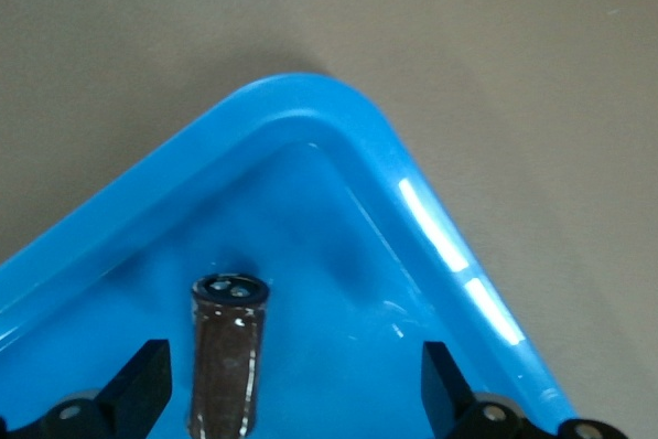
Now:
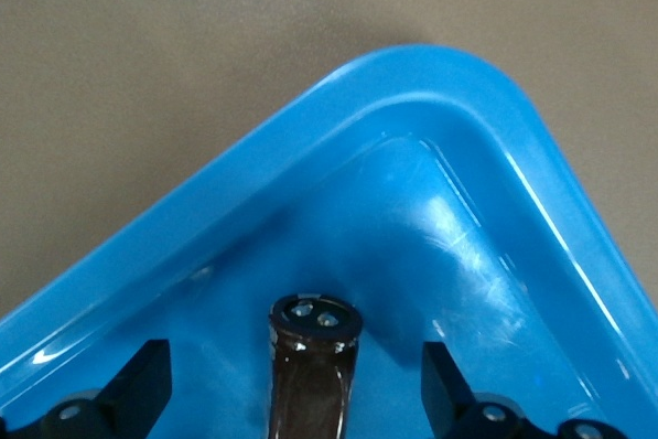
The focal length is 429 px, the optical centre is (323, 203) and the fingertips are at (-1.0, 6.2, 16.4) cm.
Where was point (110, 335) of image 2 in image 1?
[55, 314]
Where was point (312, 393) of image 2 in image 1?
[226, 350]
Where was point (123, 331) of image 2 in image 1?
[67, 308]
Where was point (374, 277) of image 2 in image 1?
[282, 257]
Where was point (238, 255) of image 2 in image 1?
[168, 238]
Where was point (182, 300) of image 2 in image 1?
[120, 278]
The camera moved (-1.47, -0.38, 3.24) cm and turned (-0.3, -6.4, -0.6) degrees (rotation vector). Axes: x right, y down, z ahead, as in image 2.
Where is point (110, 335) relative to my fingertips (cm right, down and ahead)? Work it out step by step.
Match in image 1: (55, 314)
Lens distortion: small
With the camera's turn undone = (55, 314) rotated by (0.3, 6.4, 0.6) degrees = (117, 303)
Parallax in y = 303 - 335 = -32 px
Pixels from centre = 303 - 203 = 100 px
Depth = (focal length * move down - pixels from centre * move ahead) / parallax = (429 * (-0.38) - 100 * 3.24) / (-32) = (-163.02 - 324) / (-32) = -487.02 / (-32) = 15.2 cm
Right of the camera = (x - centre x) * depth / focal length = (110 - 323) * 15.2 / 429 = -7.5 cm
Down from the camera = (y - centre y) * depth / focal length = (335 - 203) * 15.2 / 429 = 4.7 cm
From the fingertips = (right, down, depth) - fingertips = (-7.5, 4.7, 15.2) - (-1.0, 6.2, 16.4) = (-6.5, -1.5, -1.2) cm
Is that point where the fingertips would close? no
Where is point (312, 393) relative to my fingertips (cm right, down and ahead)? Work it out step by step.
Match in image 1: (226, 350)
Lens distortion: small
With the camera's turn undone = (226, 350) rotated by (0.3, 6.4, 0.6) degrees = (274, 344)
Parallax in y = 344 - 393 = -49 px
Pixels from centre = 344 - 203 = 141 px
Depth = (focal length * move down - pixels from centre * move ahead) / parallax = (429 * (-0.38) - 141 * 3.24) / (-49) = (-163.02 - 456.84) / (-49) = -619.86 / (-49) = 12.7 cm
Right of the camera = (x - centre x) * depth / focal length = (312 - 323) * 12.7 / 429 = -0.3 cm
Down from the camera = (y - centre y) * depth / focal length = (393 - 203) * 12.7 / 429 = 5.6 cm
From the fingertips = (right, down, depth) - fingertips = (-0.3, 5.6, 12.7) - (-1.0, 6.2, 16.4) = (0.7, -0.6, -3.7) cm
Is that point where the fingertips would close? maybe
